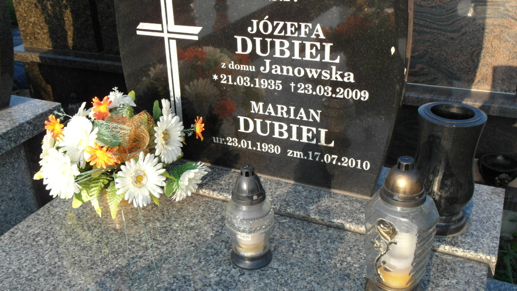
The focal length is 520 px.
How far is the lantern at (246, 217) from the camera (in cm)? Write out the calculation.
Endpoints: (249, 164), (249, 269)
Physical size ≈ 22.6 cm
Size in the image = 269 − 164 = 105 px
Depth = focal length × physical size ÷ size in the image = 520 × 22.6 ÷ 105 = 111.9 cm
